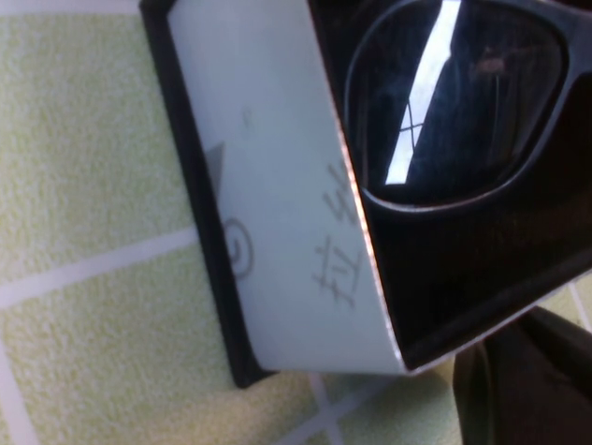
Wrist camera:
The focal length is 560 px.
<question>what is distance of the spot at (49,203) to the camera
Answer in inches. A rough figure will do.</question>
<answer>4 inches</answer>
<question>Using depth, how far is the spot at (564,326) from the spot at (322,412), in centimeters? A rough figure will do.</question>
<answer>5 centimeters</answer>
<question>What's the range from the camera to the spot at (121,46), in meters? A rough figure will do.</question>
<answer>0.10 meters</answer>
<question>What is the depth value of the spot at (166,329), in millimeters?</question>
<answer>97 millimeters</answer>
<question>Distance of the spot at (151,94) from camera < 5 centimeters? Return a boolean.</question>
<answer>False</answer>
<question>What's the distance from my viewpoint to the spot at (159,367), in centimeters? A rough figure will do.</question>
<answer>10 centimeters</answer>
